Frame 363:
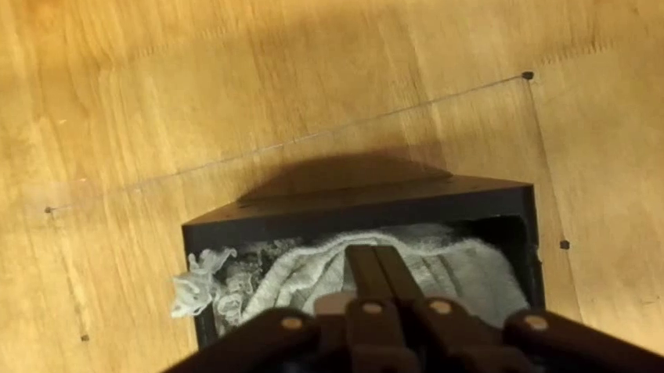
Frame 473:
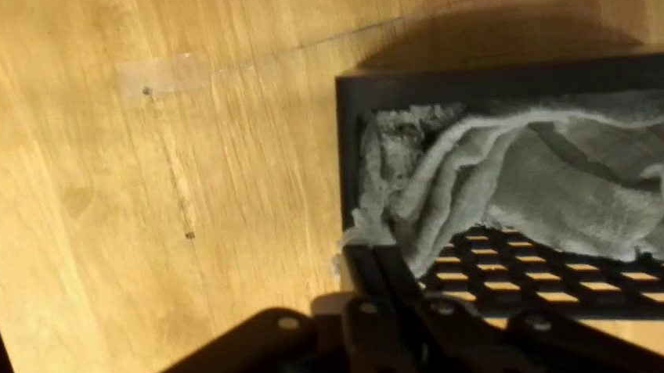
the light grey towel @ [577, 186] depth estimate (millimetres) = 235
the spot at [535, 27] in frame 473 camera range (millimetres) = 292
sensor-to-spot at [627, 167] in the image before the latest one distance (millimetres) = 352
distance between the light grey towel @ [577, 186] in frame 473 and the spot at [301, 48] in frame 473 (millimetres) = 149
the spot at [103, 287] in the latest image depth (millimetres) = 346
